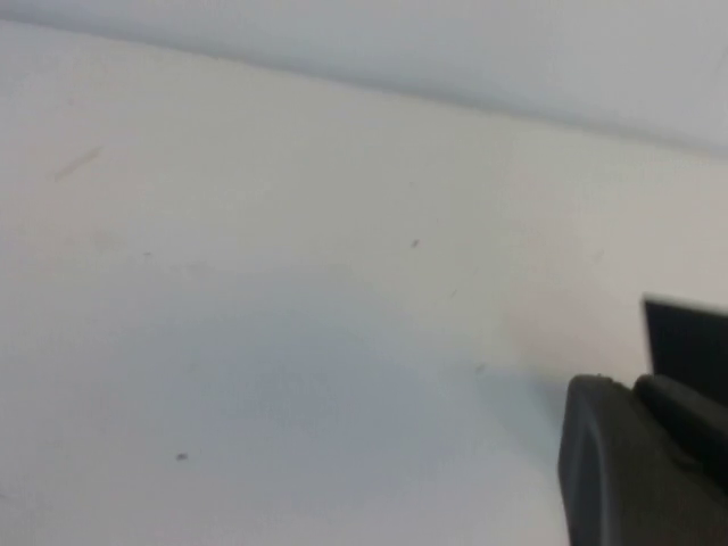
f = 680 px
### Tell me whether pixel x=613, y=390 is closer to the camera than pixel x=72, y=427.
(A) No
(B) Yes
B

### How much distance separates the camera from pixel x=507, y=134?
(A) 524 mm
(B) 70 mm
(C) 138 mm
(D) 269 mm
A

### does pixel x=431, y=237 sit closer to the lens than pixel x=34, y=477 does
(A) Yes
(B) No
B

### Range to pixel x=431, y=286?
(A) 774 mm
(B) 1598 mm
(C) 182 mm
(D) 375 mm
D

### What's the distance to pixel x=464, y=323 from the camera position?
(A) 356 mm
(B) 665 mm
A

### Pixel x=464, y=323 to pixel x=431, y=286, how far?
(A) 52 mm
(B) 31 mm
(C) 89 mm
B

